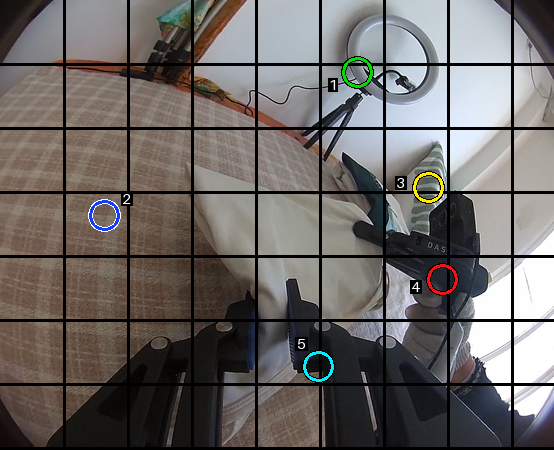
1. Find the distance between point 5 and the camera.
Estimated at 6.3 centimetres.
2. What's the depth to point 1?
Around 37.0 centimetres.
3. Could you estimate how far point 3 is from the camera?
It's about 74.4 centimetres away.
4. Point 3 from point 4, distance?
80.1 centimetres or so.
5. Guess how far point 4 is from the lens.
I'd say 16.9 centimetres.
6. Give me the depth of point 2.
It's roughly 12.4 centimetres from the lens.
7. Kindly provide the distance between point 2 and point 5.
Best guess: 16.8 centimetres.
